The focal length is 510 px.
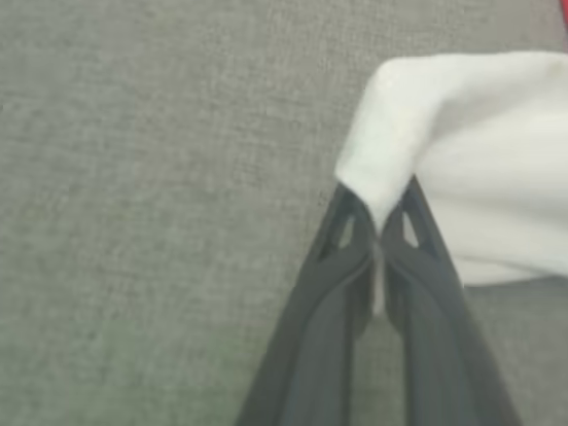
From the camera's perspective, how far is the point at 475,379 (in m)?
0.06

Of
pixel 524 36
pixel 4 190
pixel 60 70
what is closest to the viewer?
pixel 4 190

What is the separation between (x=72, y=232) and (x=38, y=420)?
0.134 feet

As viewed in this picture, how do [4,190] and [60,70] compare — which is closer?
[4,190]

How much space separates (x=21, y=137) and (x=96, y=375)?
0.07 m

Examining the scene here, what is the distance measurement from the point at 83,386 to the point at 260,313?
0.124 feet

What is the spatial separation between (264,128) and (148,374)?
71 millimetres

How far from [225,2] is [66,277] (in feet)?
0.35

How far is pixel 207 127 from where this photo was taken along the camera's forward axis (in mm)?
151

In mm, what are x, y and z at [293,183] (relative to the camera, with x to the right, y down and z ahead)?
(3, -8, 144)

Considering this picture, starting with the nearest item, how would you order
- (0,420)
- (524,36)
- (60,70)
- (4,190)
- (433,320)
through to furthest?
(433,320)
(0,420)
(4,190)
(60,70)
(524,36)

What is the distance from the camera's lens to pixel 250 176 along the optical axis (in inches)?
5.67

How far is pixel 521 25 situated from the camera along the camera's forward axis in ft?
0.65

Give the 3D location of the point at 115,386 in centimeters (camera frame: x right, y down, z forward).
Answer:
(-3.4, 3.5, 11.8)

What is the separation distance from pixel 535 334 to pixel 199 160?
102 mm

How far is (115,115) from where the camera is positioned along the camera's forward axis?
15.1 centimetres

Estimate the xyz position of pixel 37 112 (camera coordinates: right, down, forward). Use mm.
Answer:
(-66, -28, 150)

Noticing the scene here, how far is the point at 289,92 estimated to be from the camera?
162mm

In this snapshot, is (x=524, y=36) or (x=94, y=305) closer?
(x=94, y=305)

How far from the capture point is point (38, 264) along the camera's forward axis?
0.424ft

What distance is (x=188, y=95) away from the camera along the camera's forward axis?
0.515ft

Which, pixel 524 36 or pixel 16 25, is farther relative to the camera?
pixel 524 36

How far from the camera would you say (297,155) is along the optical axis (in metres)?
0.15
